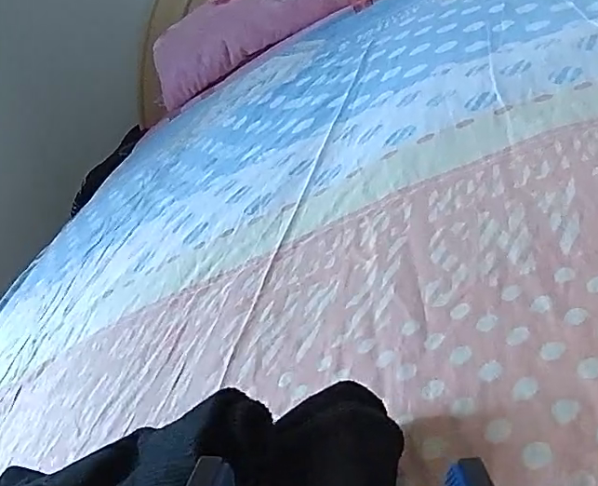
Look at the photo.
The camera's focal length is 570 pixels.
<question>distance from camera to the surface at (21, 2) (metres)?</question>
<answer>1.963 m</answer>
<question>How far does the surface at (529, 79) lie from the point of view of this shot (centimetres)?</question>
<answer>44.1 cm</answer>
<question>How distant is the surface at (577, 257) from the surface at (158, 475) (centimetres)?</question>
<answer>20.1 cm</answer>
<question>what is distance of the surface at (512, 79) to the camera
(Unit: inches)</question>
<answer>18.1 in</answer>
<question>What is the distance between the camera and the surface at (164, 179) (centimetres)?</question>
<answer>94.9 cm</answer>
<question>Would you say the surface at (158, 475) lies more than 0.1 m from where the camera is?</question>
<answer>Yes</answer>
